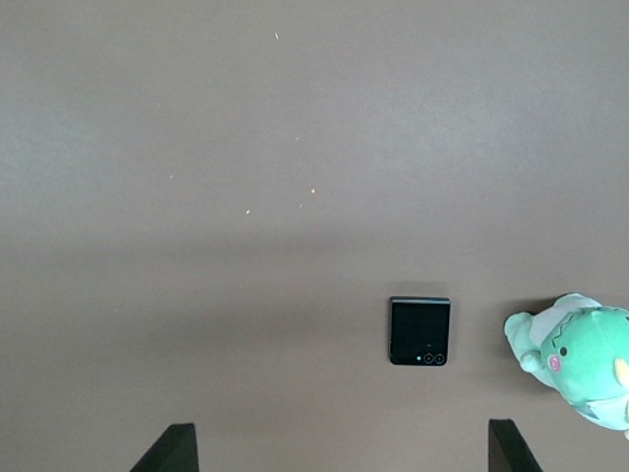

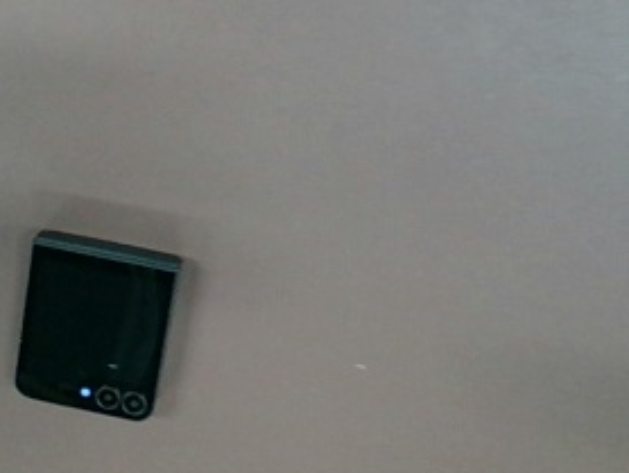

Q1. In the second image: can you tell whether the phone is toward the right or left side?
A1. left

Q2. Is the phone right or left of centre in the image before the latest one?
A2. right

